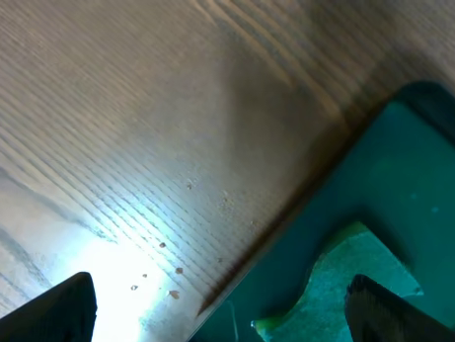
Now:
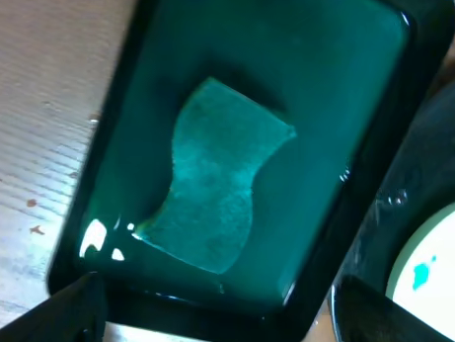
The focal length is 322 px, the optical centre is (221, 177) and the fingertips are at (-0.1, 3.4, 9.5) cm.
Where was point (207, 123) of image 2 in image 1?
[352, 261]
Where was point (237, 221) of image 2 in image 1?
out of view
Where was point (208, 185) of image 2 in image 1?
[335, 311]
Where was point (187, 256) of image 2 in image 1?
out of view
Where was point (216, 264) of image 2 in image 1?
out of view
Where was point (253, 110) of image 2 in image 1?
[393, 263]
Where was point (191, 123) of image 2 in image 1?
[339, 256]
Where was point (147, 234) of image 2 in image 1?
[270, 335]
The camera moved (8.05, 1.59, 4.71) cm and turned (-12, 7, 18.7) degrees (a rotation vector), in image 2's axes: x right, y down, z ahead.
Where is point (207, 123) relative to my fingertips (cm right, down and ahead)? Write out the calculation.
Same point in image 1: (352, 261)
Lens distortion: small
Corrected for the turn = (352, 261) rotated by (12, -7, -18.7) degrees = (315, 154)
Parallax in x = 315 - 207 = 108 px
Pixels from centre = 315 - 221 = 94 px
Depth = (focal length × move right - pixels from centre × move ahead) / parallax = (322 × 8.05 - 94 × 4.71) / 108 = (2592.1 - 442.74) / 108 = 2149.36 / 108 = 19.9 cm
Right of the camera = (x - centre x) × depth / focal length = (207 - 221) × 19.9 / 322 = -0.9 cm
Down from the camera = (y - centre y) × depth / focal length = (123 - 177) × 19.9 / 322 = -3.3 cm
From the fingertips = (right, down, depth) - fingertips = (-0.9, -3.3, 19.9) - (-0.1, 3.4, 9.5) = (-0.8, -6.7, 10.4) cm
Would the fingertips close on that exact spot? no
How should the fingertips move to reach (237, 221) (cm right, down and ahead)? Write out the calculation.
Same point in image 1: out of view, so can't triangulate
Estimated depth ≈ 21.5 cm
Right of the camera = (x - centre x) × depth / focal length = (237 - 221) × 21.5 / 322 = 1.1 cm
Down from the camera = (y - centre y) × depth / focal length = (221 - 177) × 21.5 / 322 = 2.9 cm
From the fingertips = (right, down, depth) - fingertips = (1.1, 2.9, 21.5) - (-0.1, 3.4, 9.5) = (1.2, -0.5, 12.0) cm
Would the fingertips close on that exact spot? no
